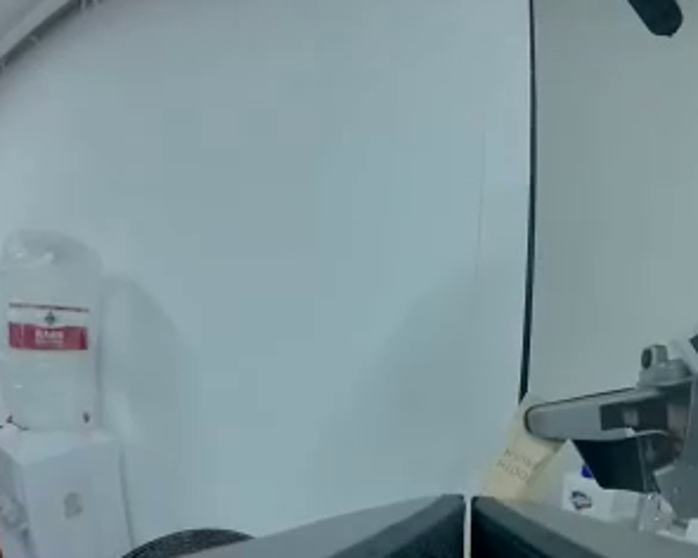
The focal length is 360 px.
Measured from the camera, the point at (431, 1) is 79.2 cm away.
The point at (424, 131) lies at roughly 72.0 cm from the camera.
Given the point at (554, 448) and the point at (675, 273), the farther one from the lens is the point at (675, 273).
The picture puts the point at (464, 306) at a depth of 62.3 cm.
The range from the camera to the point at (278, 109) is 87.7 cm.
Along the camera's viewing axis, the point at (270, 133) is 86.9 cm out.
